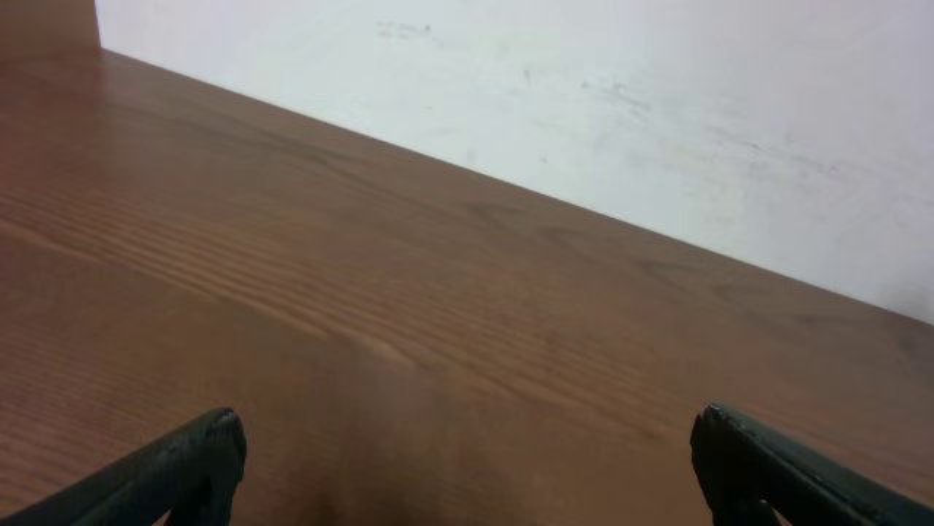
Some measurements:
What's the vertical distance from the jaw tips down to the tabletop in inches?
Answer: 6.3
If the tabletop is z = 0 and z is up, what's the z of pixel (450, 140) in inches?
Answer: 1.2
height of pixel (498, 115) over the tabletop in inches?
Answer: 3.1
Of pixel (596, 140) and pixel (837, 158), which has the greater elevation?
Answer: pixel (837, 158)
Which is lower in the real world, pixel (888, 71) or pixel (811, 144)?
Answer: pixel (811, 144)
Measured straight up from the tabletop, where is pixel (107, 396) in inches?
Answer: 0.0
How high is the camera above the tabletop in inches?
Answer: 9.4
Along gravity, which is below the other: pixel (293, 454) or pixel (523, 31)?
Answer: pixel (293, 454)
